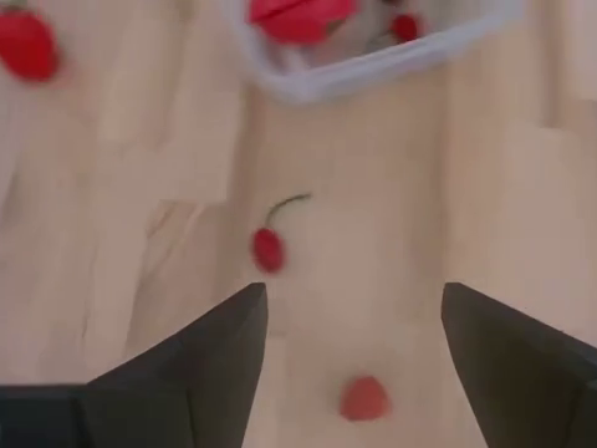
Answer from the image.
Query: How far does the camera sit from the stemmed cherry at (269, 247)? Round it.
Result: 9 in
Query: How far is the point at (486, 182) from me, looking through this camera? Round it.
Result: 10 in
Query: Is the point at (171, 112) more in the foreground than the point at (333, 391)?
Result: no
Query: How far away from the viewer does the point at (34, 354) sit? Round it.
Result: 10 in
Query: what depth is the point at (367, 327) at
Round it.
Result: 9 in
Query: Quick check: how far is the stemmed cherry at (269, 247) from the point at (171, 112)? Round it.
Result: 5 in
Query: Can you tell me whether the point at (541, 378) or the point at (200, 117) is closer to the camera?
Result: the point at (541, 378)
